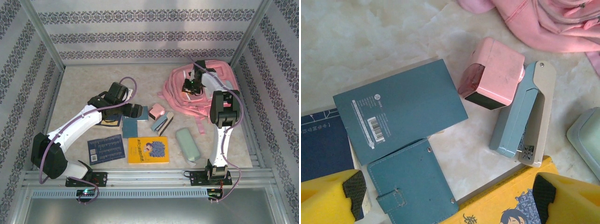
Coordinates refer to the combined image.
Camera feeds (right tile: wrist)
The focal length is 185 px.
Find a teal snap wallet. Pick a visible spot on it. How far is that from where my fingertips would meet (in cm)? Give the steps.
Where the fingertips would meet: at (449, 180), depth ~ 9.4 cm
Teal snap wallet: at (413, 184), depth ~ 22.9 cm
Forward = object depth - fingertip depth = 22.9 - 9.4 = 13.5 cm
Right of the fingertips ~ -4.3 cm
Down from the fingertips ~ 5.5 cm
Straight-line distance = sqrt(forward**2 + right**2 + down**2) = sqrt(13.5**2 + (-4.3)**2 + 5.5**2) = 15.2 cm
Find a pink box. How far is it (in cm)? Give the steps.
Location: (492, 74)
Edges: (479, 104), (507, 46)
Size in the image = sqrt((507 - 479)**2 + (104 - 46)**2) = 64 px
True size ~ 8.4 cm
Distance = focal length * true size / size in the image = 185 * 8.4 / 64 = 24.3 cm
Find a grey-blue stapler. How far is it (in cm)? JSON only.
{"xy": [525, 121], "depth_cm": 25.3}
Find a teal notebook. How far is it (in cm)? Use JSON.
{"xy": [399, 109], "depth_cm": 23.4}
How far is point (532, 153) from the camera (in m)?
0.251
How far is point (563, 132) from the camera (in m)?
0.308
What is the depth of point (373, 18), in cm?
25.4
